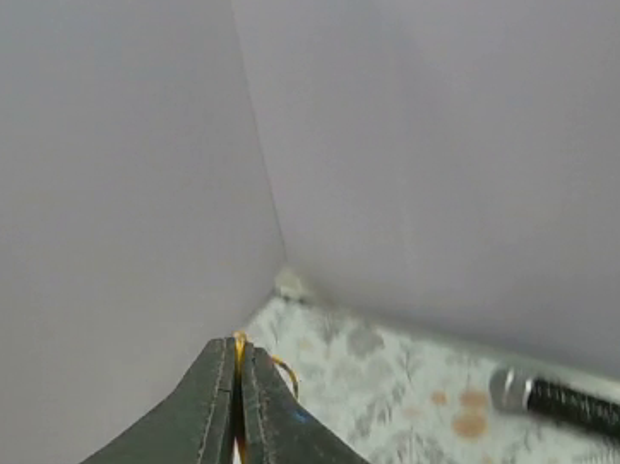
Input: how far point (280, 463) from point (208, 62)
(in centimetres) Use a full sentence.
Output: Going straight from point (280, 463) to point (208, 62) covers 81 centimetres.
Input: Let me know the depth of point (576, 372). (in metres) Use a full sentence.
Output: From where the picture was taken, point (576, 372) is about 0.83 metres away.
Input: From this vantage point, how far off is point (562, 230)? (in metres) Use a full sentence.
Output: In this image, the depth of point (562, 230) is roughly 0.75 metres.
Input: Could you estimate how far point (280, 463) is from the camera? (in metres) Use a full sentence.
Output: Point (280, 463) has a depth from the camera of 0.08 metres.
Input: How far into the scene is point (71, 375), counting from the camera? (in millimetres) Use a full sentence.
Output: The range from the camera to point (71, 375) is 736 millimetres.
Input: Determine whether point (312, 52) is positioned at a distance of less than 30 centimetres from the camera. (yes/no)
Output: No
